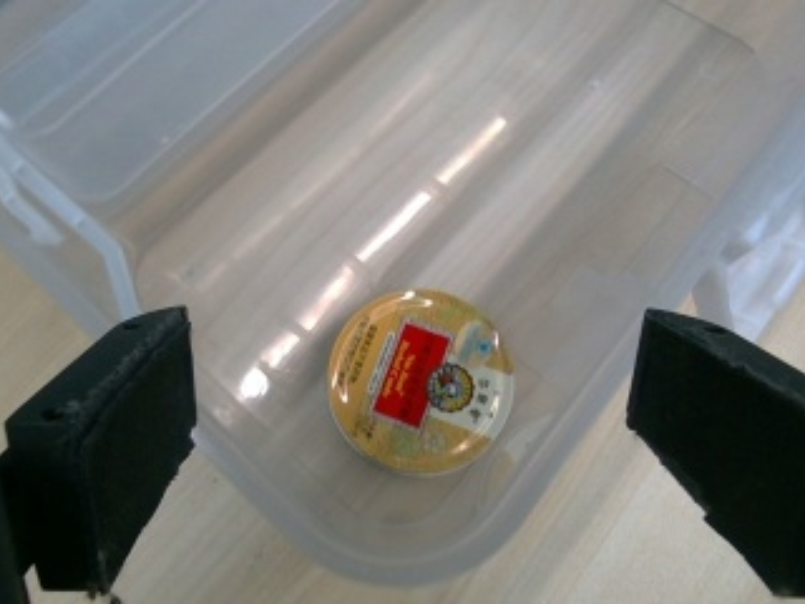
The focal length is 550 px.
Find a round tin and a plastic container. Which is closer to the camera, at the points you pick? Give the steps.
Round tin: at (421, 363), depth ≈ 20.7 cm
Plastic container: at (255, 159), depth ≈ 27.1 cm
Depths: 20.7 < 27.1
Closer: round tin
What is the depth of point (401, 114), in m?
0.278
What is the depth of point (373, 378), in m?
0.206
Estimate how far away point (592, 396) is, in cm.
22.6
